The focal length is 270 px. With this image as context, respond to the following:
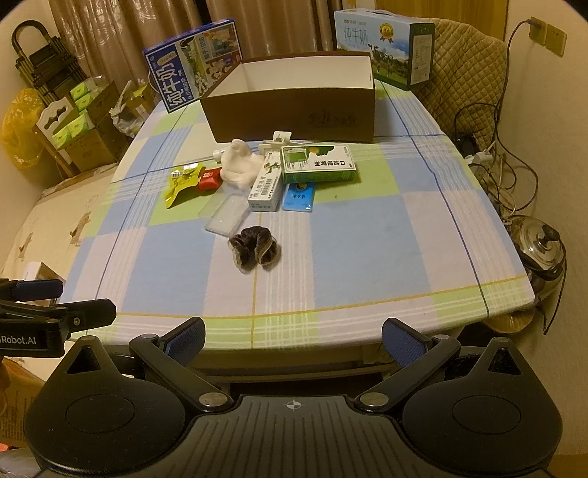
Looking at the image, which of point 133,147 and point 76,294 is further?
point 133,147

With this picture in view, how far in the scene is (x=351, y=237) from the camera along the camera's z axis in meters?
0.378

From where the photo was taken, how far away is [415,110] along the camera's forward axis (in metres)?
0.547

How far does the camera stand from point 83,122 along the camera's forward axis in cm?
91.7

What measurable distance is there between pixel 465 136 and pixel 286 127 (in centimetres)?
79.1

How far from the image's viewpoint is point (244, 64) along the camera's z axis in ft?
1.963

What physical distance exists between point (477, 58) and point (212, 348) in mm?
1108

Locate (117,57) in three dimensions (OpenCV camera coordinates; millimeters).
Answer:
(-1213, -1357, 1224)

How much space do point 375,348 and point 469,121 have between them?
96.4 cm

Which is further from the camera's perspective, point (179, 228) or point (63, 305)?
point (179, 228)

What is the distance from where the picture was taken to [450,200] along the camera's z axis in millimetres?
389

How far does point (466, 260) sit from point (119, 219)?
62.3 centimetres

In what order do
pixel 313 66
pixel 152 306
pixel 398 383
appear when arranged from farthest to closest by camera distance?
pixel 313 66, pixel 152 306, pixel 398 383

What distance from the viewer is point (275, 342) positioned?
30.9 cm

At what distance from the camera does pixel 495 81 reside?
63.6 cm

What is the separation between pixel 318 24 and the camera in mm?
1160

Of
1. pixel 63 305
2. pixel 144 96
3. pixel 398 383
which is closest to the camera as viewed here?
pixel 398 383

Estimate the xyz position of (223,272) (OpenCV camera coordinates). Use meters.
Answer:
(-0.098, 0.024, 0.376)

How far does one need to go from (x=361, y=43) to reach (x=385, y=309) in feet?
2.402

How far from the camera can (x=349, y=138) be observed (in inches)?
19.57

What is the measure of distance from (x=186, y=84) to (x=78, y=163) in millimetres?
974

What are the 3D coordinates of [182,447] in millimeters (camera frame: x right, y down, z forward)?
(-21, 37, 40)

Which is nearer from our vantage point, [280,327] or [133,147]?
[280,327]
